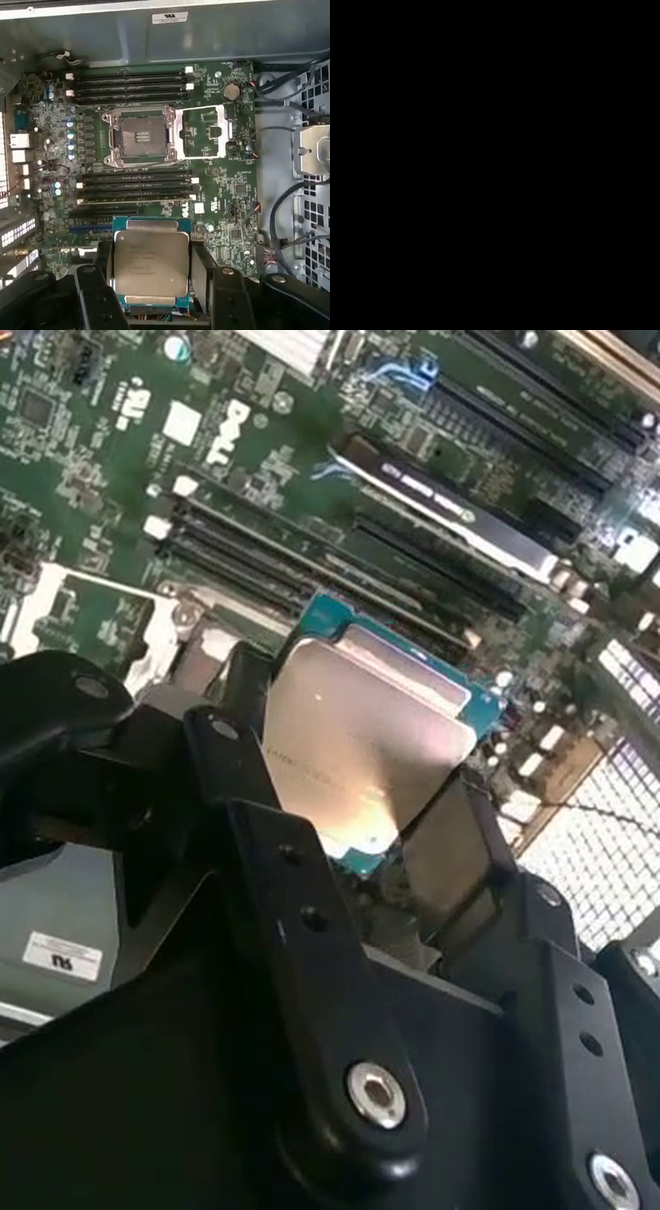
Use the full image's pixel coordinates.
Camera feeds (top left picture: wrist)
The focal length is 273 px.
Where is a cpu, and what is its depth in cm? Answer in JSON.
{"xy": [152, 267], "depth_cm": 15.5}
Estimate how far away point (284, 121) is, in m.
0.359
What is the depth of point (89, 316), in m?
0.078
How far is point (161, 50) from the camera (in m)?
0.308
